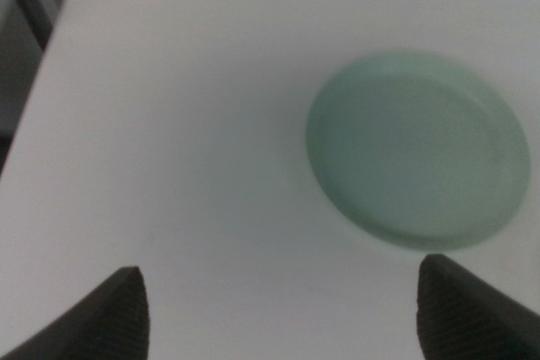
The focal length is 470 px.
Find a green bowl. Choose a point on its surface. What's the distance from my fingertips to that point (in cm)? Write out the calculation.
Where the fingertips would meet: pixel (287, 296), depth: about 11.9 cm
Green bowl: pixel (417, 148), depth: about 39.8 cm
Ahead = object depth - fingertip depth = 39.8 - 11.9 = 27.9 cm
Right of the fingertips: about 11.9 cm
Down from the fingertips: about -5.3 cm
Total distance = sqrt(ahead^2 + right^2 + down^2) = sqrt(27.9^2 + 11.9^2 + (-5.3)^2) = 30.8 cm
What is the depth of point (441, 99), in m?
0.42
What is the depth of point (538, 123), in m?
0.42
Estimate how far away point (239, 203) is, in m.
0.37
